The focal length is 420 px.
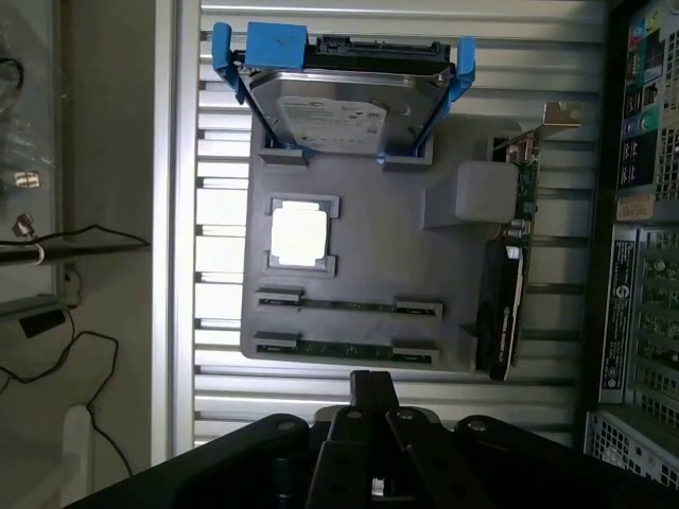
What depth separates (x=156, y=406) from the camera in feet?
1.161

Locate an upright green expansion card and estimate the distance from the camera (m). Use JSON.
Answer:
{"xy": [507, 309], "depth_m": 0.265}

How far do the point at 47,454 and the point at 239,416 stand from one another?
1252 mm

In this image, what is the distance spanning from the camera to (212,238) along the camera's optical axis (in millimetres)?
348

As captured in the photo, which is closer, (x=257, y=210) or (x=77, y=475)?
(x=257, y=210)

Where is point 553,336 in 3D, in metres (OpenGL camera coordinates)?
(0.178, -0.064, -0.344)

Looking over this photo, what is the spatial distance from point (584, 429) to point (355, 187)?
0.897 feet

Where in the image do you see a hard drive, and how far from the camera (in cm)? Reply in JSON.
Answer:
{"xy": [338, 101], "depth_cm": 21.5}

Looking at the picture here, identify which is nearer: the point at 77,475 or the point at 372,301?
the point at 372,301

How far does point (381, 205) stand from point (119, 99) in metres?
1.111

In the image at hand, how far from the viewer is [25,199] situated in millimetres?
1044

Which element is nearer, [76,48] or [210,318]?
[210,318]

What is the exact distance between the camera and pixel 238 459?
88 millimetres

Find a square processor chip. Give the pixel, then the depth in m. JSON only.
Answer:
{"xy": [298, 234], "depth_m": 0.325}

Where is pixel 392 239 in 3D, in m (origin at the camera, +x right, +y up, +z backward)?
(0.043, 0.016, -0.337)

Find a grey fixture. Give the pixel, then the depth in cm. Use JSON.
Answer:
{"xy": [371, 228], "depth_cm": 33.7}

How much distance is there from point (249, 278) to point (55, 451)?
1298 millimetres

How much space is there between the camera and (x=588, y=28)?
1.087ft

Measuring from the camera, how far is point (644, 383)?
1.007 feet

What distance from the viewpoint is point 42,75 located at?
1.038 meters

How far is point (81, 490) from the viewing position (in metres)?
1.199
